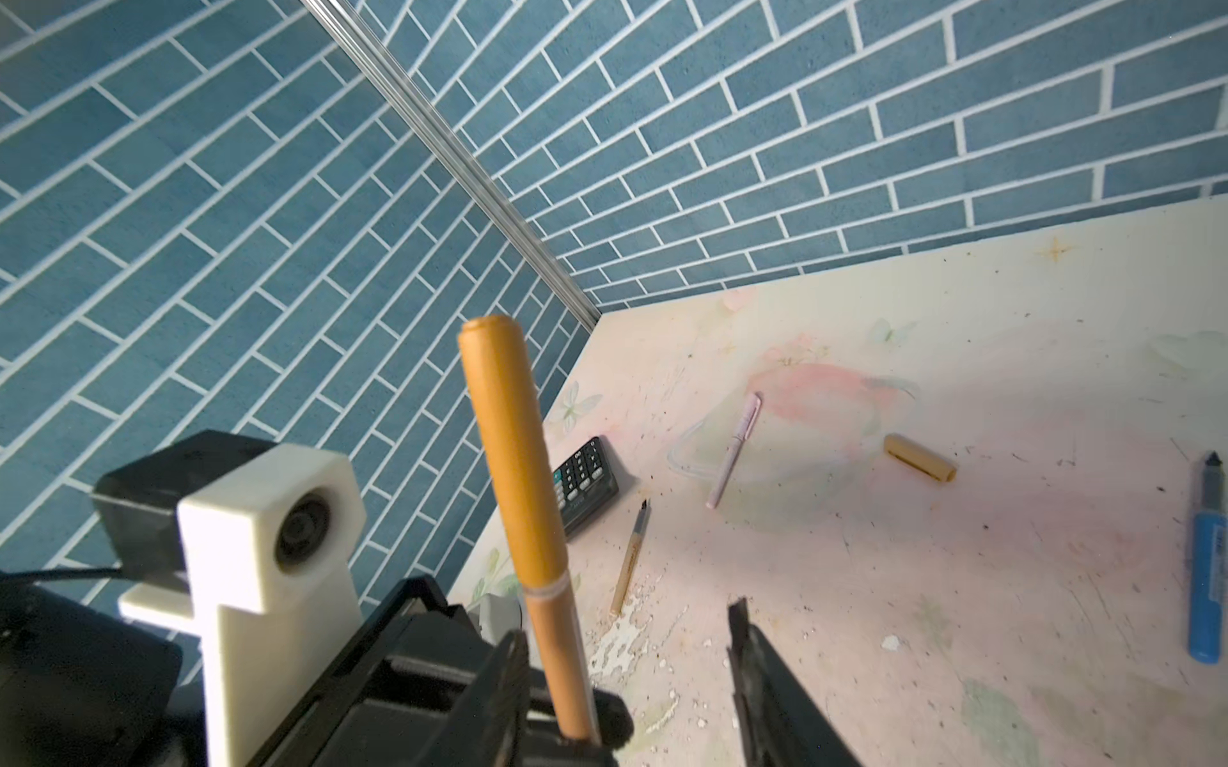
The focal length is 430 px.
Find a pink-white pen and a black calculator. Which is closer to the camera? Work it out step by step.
Pink-white pen: pixel (752, 397), depth ≈ 51.0 cm
Black calculator: pixel (586, 486), depth ≈ 56.9 cm
Compare the depths: 51.0 < 56.9
Closer to the camera: pink-white pen
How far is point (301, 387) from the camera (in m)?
0.569
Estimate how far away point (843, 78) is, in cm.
40.9
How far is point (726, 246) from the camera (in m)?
0.624
